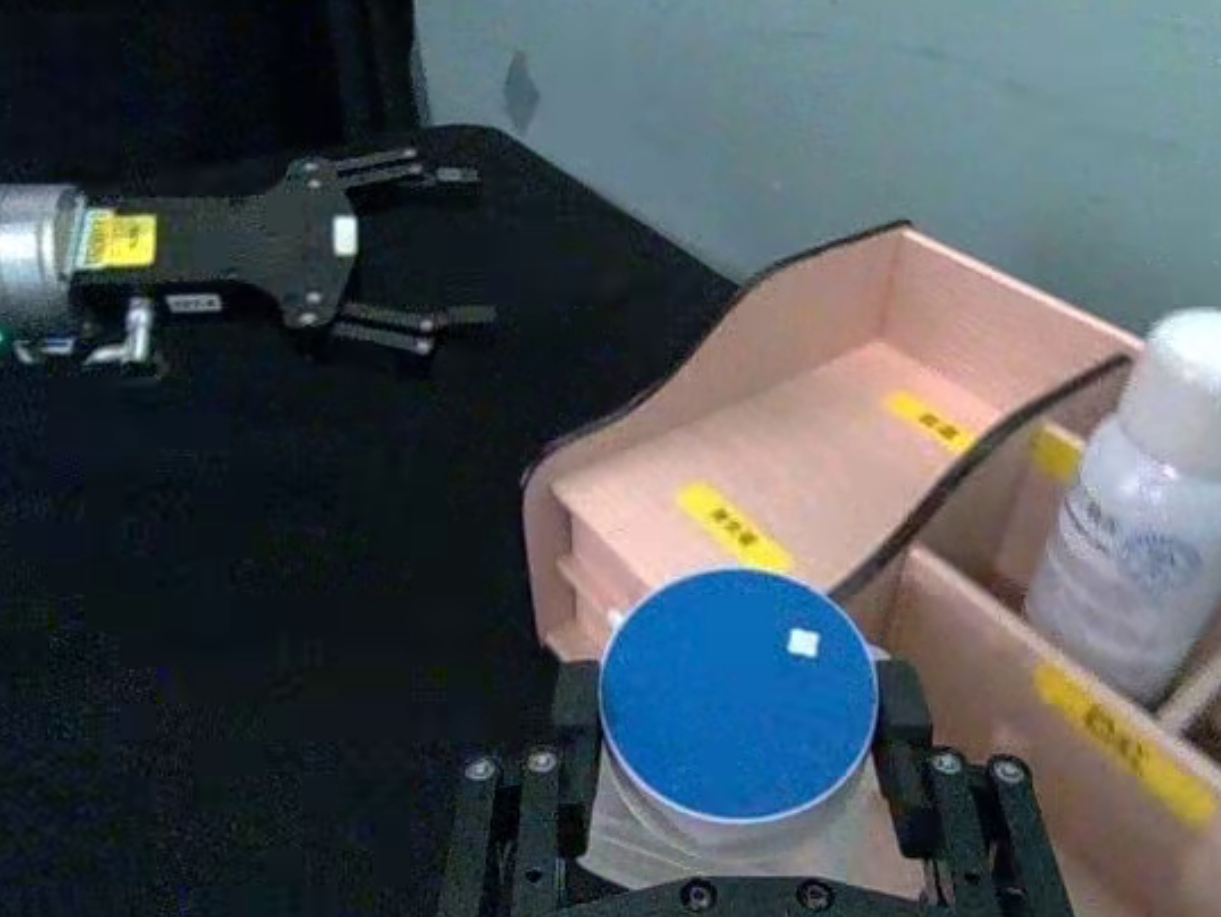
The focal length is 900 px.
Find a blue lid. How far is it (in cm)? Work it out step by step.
Pixel: (738, 684)
Edges: (602, 695), (877, 695)
Size in the image = 877 − 602 = 275 px
Physical size ≈ 4.6 cm
Depth = focal length × physical size ÷ size in the image = 900 × 4.6 ÷ 275 = 15.1 cm
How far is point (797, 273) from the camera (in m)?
0.344
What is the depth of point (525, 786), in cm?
13.3
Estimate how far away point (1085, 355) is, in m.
0.322
